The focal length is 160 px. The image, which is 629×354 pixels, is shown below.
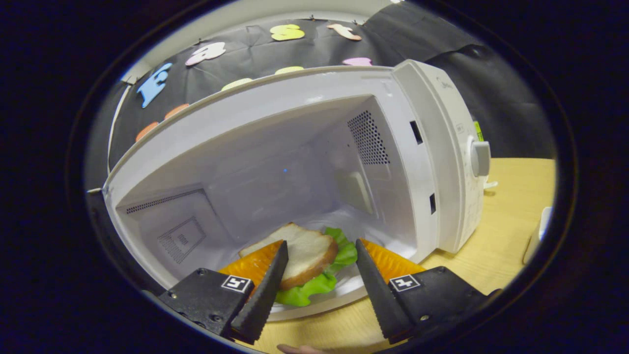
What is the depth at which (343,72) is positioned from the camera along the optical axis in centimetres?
8.8

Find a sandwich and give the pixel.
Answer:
[307,260]

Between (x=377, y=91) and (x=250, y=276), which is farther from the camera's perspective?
(x=377, y=91)

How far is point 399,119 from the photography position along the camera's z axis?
0.354 ft

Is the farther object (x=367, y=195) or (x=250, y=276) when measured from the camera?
(x=367, y=195)

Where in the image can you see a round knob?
(480, 158)

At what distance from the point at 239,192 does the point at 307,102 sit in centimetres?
26.9

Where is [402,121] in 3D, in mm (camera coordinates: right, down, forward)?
(73, -57, 108)

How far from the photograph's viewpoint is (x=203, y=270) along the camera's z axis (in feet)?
0.199

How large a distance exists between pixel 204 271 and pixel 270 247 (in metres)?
0.071

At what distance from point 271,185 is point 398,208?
0.247 meters

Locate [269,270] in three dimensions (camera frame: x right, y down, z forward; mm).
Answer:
(-31, 70, 88)

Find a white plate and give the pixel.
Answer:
[314,307]

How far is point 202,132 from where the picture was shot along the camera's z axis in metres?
0.076

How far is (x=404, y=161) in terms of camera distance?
0.115 m

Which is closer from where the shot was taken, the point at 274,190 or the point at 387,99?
the point at 387,99

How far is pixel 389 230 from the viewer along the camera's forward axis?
0.176 m

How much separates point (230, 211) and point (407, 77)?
1.230 ft

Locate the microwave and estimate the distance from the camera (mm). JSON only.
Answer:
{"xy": [432, 147], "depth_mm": 111}

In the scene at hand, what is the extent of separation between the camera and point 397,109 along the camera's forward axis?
10.6cm

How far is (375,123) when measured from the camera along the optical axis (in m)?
0.121
